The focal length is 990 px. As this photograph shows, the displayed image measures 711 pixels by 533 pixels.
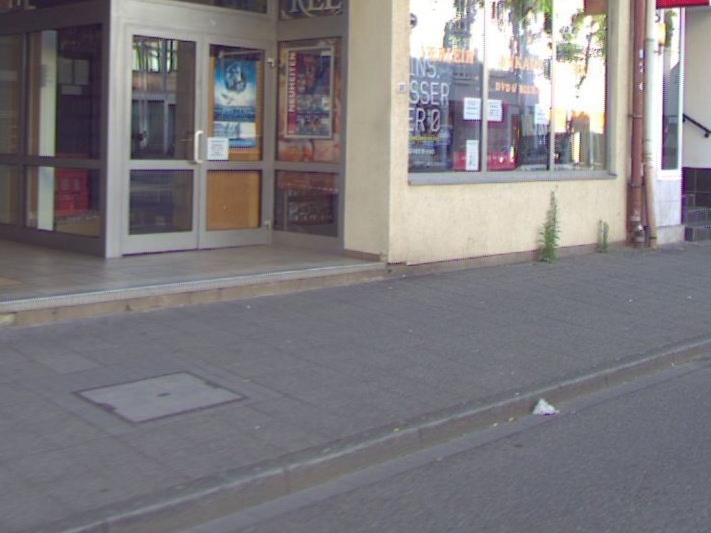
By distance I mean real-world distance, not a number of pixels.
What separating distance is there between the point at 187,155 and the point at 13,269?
2.32m

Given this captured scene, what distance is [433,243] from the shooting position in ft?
31.8

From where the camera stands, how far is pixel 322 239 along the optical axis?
9760 millimetres

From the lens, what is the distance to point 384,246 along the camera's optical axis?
30.3 feet

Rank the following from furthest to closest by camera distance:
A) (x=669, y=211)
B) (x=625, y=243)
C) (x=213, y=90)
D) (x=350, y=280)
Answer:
1. (x=669, y=211)
2. (x=625, y=243)
3. (x=213, y=90)
4. (x=350, y=280)

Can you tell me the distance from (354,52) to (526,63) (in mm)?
2902

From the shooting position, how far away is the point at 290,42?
32.6 feet

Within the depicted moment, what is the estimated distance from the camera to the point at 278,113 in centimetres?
999

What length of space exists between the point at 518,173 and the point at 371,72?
7.45 feet

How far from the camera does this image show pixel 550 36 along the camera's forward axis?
11.8 m

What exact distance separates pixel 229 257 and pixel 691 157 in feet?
29.1

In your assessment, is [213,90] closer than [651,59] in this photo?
Yes

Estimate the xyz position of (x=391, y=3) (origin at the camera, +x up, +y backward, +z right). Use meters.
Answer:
(2.30, -8.99, 0.34)

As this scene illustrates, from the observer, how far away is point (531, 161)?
461 inches

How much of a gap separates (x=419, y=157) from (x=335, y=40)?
1.42 meters

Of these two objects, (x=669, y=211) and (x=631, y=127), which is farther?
(x=669, y=211)

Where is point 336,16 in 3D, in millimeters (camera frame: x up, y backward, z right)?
(2293, -9407, -182)

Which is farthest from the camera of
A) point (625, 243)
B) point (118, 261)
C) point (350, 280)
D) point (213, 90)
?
point (625, 243)

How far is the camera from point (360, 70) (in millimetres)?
9290

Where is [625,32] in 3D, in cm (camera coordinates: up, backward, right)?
(273, -1238, 323)

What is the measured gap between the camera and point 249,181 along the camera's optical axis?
32.6 ft

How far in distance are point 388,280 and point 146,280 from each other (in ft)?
8.26
